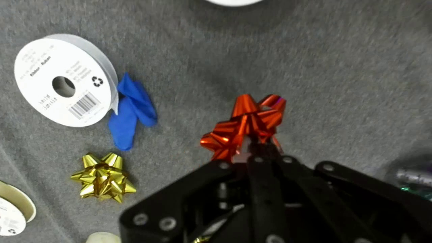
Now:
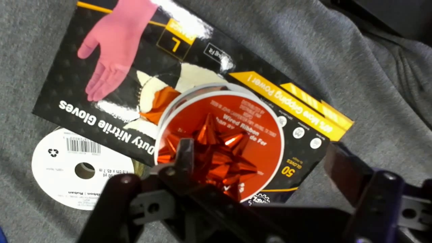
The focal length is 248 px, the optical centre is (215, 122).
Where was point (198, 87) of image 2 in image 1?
out of view
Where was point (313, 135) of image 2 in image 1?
out of view
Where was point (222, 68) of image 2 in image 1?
out of view
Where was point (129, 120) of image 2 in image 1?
out of view
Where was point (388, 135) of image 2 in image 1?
out of view
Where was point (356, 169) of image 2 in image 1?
on the gripper
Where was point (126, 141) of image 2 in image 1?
out of view
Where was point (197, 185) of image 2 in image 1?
on the gripper
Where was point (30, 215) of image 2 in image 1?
[169, 54]
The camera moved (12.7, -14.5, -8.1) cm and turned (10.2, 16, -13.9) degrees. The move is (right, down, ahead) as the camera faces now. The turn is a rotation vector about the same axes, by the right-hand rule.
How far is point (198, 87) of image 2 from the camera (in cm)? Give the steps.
Same point in image 1: out of view, so can't triangulate
Depth ≈ 19.2 cm
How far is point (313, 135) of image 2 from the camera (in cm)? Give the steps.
Same point in image 1: out of view, so can't triangulate
Depth ≈ 22.2 cm
